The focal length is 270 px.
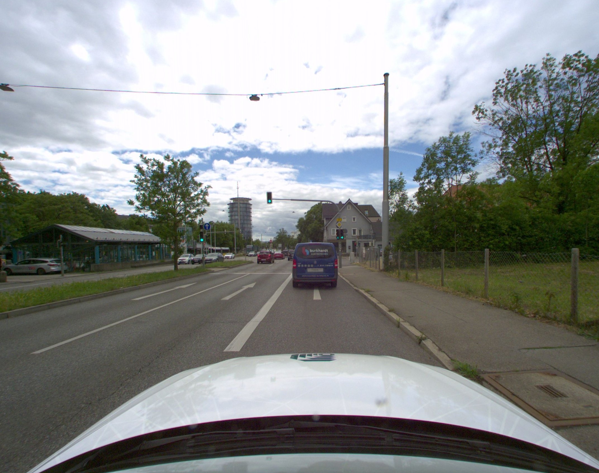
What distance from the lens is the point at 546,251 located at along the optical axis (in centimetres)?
1472

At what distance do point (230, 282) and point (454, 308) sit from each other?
10515 mm

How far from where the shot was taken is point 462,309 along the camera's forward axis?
5902 mm

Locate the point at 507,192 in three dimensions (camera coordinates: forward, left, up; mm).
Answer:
(15134, -11847, 2438)

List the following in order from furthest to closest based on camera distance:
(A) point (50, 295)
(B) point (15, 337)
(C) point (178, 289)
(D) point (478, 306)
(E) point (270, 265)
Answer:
(E) point (270, 265), (C) point (178, 289), (A) point (50, 295), (D) point (478, 306), (B) point (15, 337)

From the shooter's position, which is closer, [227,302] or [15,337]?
[15,337]

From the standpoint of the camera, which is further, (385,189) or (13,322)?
(385,189)

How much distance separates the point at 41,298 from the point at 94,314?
239cm

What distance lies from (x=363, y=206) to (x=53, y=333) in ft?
249

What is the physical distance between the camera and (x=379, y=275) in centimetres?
1392

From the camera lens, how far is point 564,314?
444 cm

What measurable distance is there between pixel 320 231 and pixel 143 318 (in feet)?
232

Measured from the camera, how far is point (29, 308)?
7.12 metres

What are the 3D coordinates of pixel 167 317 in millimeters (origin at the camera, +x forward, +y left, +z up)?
(6385, 3092, -1887)

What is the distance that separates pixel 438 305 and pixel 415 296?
1412 millimetres

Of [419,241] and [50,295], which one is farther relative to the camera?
[419,241]

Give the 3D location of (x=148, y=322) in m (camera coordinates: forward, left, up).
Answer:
(5.95, 3.30, -1.87)

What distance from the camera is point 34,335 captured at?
5.12 metres

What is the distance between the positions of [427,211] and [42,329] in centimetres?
1597

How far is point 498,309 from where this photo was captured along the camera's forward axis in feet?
18.4

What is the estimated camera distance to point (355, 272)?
679 inches

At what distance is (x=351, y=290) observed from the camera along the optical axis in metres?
10.0

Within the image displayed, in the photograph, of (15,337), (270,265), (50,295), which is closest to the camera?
(15,337)
